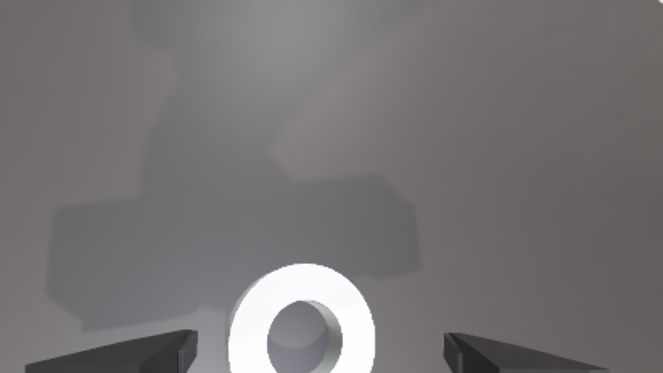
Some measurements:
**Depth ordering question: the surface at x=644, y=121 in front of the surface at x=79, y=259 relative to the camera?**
no

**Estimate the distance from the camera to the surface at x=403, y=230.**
22.5 cm

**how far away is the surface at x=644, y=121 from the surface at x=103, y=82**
35.5 cm

